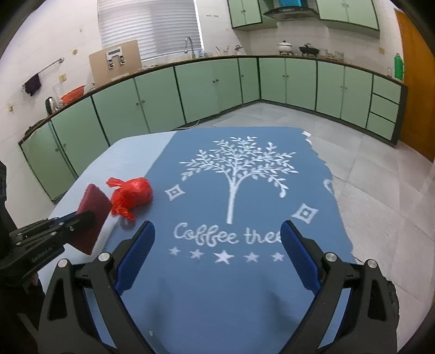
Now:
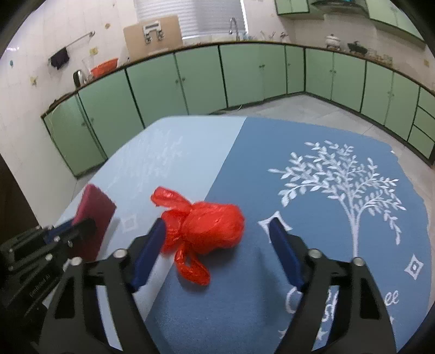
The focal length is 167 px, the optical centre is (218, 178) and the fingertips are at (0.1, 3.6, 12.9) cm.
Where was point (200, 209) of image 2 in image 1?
[126, 181]
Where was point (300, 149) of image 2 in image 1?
[208, 146]
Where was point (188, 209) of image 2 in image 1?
[123, 184]
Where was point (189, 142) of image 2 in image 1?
[135, 153]
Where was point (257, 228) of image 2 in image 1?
[164, 194]
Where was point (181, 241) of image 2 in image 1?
[120, 203]
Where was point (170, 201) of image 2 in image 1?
[116, 183]
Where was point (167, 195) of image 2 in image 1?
[114, 181]
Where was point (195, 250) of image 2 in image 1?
[126, 205]
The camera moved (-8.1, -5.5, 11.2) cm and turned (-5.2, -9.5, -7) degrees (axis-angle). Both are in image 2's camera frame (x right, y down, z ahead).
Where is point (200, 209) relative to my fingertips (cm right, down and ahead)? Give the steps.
Same point in image 1: (126, 181)
Lens distortion: large, but it has little effect on this depth
Without the rotation = (126, 181) rotated by (5.2, 9.5, 7) degrees = (160, 157)
Parallax in y = 157 − 209 = -52 px
Pixels from centre = 157 − 178 = -21 px
Depth = (focal length × move down − pixels from centre × move ahead) / parallax = (167 × (-5.5) − (-21) × 11.2) / (-52) = (-918.5 − (-235.2)) / (-52) = -683.3 / (-52) = 13.1 cm
Right of the camera = (x − centre x) × depth / focal length = (200 − 218) × 13.1 / 167 = -1.4 cm
Down from the camera = (y − centre y) × depth / focal length = (209 − 178) × 13.1 / 167 = 2.4 cm
From the fingertips = (right, down, depth) − fingertips = (-1.4, 2.4, 13.1) − (0.1, 3.6, 12.9) = (-1.5, -1.2, 0.2) cm
Between the fingers? maybe
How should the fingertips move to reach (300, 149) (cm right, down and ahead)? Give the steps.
Same point in image 1: (208, 146)
Lens distortion: too large to triangulate
Depth by eye ≈ 23.2 cm
Right of the camera ≈ 12.7 cm
Down from the camera ≈ -4.3 cm
From the fingertips = (right, down, depth) − fingertips = (12.7, -4.3, 23.2) − (0.1, 3.6, 12.9) = (12.6, -7.9, 10.3) cm
Between the fingers? no
